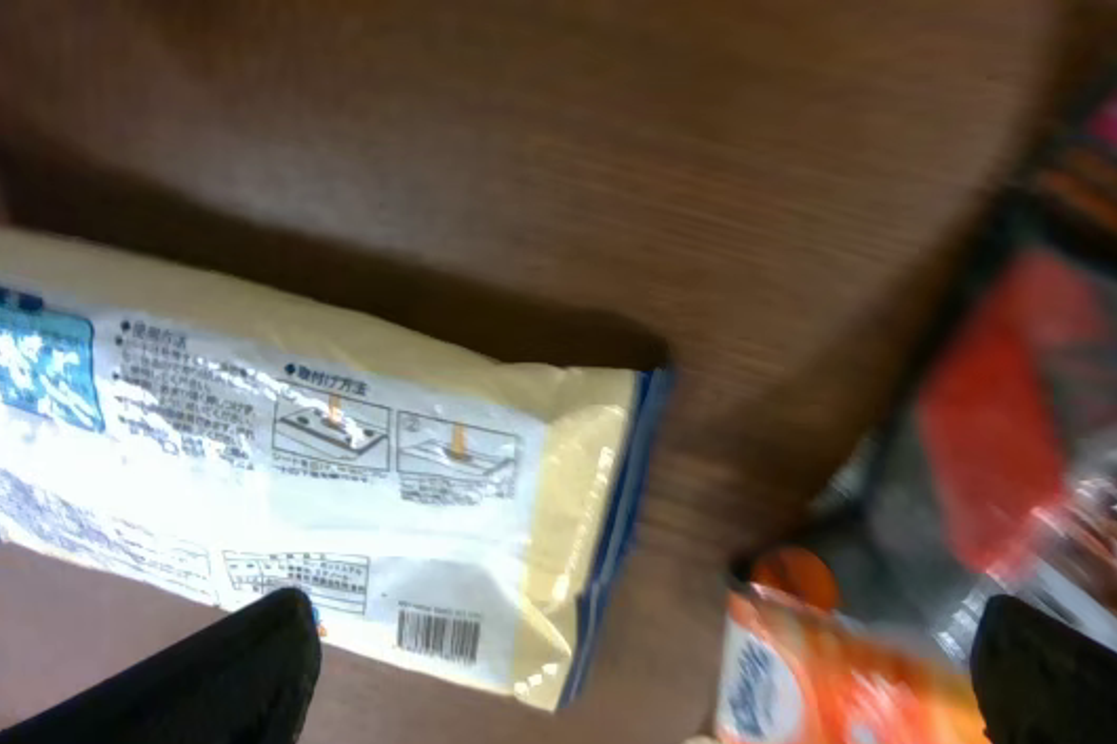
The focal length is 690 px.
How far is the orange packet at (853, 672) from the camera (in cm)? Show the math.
Real span ~ 5.8 cm
Edges: (723, 672), (953, 672)
Span in the image = 953 - 723 = 230 px
Distance = focal length * real span / span in the image = 690 * 5.8 / 230 = 17.4 cm
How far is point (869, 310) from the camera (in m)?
0.160
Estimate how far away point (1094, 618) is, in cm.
16.2
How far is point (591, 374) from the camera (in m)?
0.174
